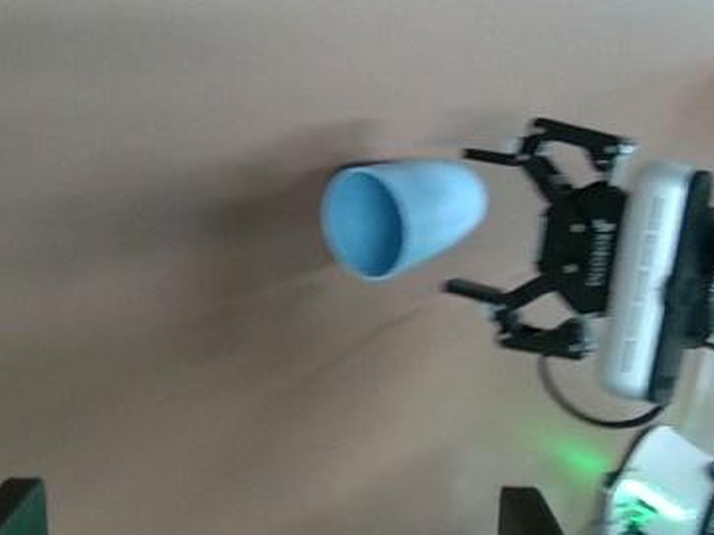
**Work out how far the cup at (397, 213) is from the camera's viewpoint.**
The cup at (397, 213) sits about 21.0 inches away.

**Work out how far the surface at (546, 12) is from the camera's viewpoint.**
The surface at (546, 12) sits about 25.8 inches away.

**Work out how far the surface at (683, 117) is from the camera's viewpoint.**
The surface at (683, 117) sits about 35.1 inches away.

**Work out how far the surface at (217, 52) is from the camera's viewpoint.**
The surface at (217, 52) sits about 17.7 inches away.

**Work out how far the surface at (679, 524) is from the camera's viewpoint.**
The surface at (679, 524) sits about 39.7 inches away.

